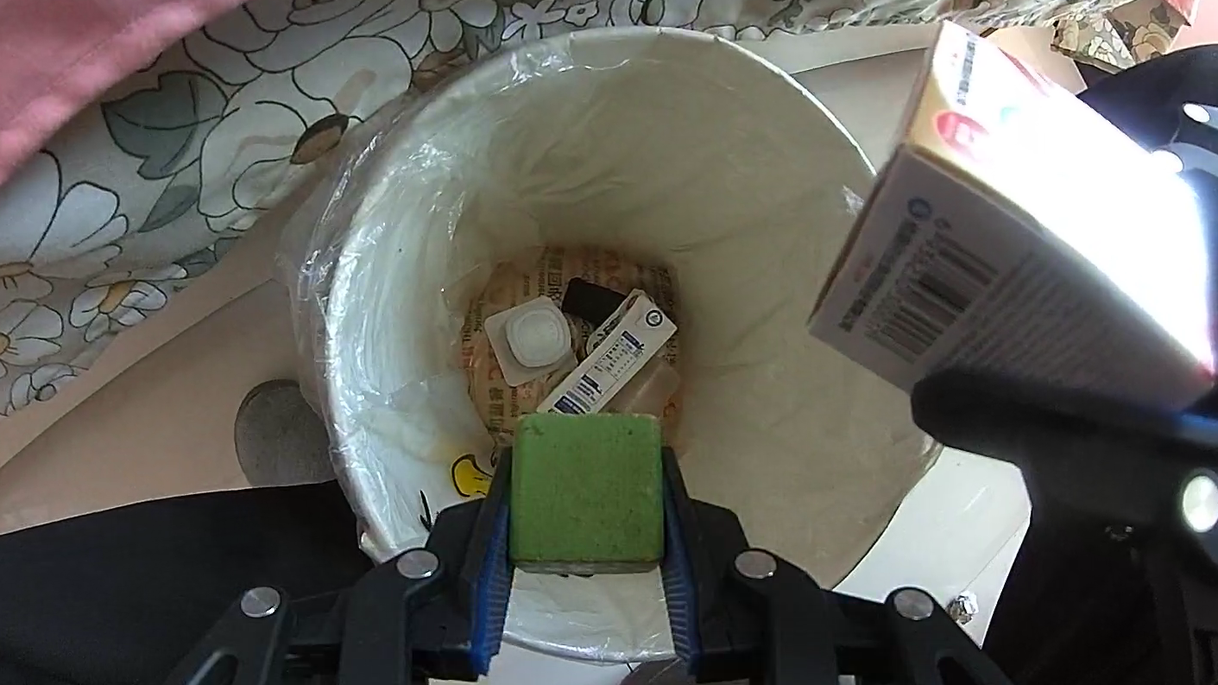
Looking at this photo, is the green brick or the small barcoded carton near 1019,242 farther from where the picture was taken? Answer: the green brick
how wide the green brick is? Round it. Answer: 1 in
